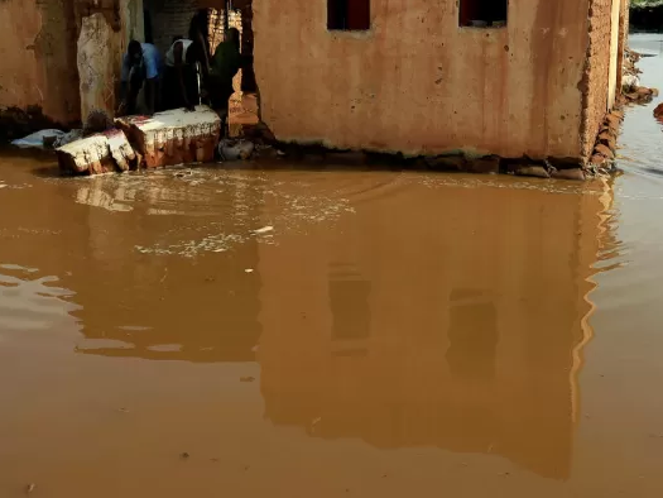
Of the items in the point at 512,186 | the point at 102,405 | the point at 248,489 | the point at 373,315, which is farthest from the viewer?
the point at 512,186

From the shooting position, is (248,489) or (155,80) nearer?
(248,489)

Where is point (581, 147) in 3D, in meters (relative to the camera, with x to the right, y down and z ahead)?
(2.73, -1.11, 8.89)

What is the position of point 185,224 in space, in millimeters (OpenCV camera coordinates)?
(-1276, -220, 7366)

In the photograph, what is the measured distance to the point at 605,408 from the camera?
13.1 ft

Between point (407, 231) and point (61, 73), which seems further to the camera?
point (61, 73)

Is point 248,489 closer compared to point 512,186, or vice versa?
point 248,489

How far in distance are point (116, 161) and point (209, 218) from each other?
2.49m

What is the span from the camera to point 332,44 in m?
9.62

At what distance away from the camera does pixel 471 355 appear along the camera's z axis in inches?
183

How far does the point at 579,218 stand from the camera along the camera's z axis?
747cm

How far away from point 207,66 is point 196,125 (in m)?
1.49

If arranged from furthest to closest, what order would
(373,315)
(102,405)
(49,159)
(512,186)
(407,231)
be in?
(49,159) > (512,186) > (407,231) > (373,315) > (102,405)

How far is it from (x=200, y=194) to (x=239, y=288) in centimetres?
295

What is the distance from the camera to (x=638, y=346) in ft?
15.3

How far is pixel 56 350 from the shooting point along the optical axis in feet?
15.9

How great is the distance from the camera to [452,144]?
9407mm

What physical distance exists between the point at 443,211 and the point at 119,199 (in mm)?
3208

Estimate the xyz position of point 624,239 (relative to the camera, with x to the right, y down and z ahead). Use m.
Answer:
(2.43, -0.08, 6.75)

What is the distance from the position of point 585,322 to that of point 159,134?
6.17 metres

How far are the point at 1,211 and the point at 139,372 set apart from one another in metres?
4.16

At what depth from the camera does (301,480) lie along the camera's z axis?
3.49 m

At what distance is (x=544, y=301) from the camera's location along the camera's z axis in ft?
17.8
